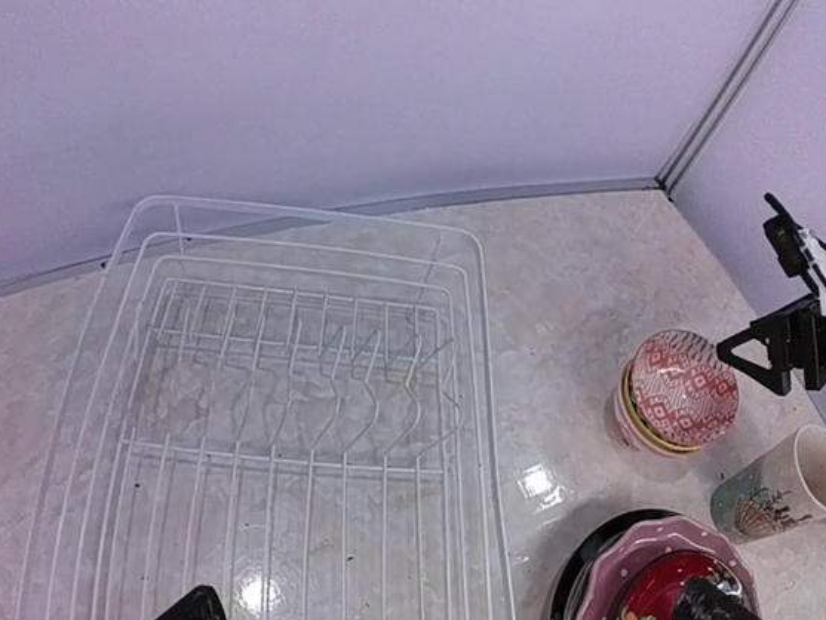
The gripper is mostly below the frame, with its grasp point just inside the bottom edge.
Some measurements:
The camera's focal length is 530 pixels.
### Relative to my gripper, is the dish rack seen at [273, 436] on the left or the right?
left

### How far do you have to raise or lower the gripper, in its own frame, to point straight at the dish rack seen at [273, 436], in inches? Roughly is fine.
down by 6

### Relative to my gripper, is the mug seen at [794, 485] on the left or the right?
right

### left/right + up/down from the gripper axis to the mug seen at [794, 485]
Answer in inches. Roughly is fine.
right by 12; down by 7

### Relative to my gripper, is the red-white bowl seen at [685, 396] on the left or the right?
right

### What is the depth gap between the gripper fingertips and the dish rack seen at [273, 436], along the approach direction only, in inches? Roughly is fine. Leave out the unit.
12

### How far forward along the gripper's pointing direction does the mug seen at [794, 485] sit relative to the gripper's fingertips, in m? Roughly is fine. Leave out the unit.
0.23

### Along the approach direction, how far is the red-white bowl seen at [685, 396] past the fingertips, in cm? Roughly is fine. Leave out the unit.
33

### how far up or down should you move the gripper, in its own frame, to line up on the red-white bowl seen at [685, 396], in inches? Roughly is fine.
down by 6

